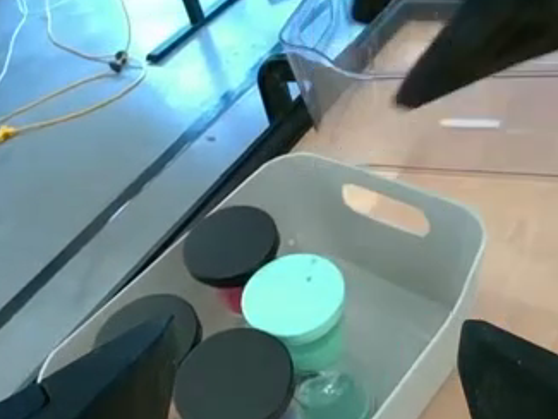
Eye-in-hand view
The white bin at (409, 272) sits 23.4 centimetres from the gripper's fingertips.
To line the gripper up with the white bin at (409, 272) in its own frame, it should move 7.5 centimetres right and 7.3 centimetres down.
